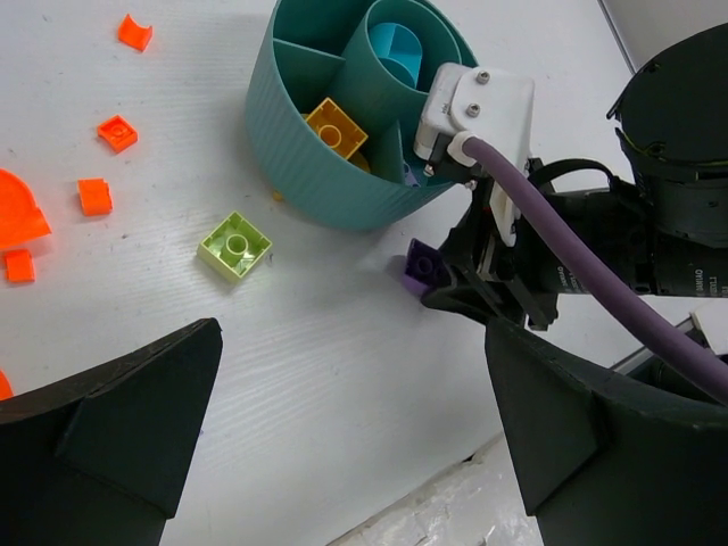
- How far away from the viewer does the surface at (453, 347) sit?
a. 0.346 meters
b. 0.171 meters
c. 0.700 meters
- a. 0.346 meters
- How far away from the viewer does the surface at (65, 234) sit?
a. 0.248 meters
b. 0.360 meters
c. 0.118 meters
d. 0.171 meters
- a. 0.248 meters
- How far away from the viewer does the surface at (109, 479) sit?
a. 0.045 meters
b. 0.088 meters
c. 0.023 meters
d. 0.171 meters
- b. 0.088 meters
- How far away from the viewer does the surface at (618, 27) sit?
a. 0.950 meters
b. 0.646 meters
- b. 0.646 meters
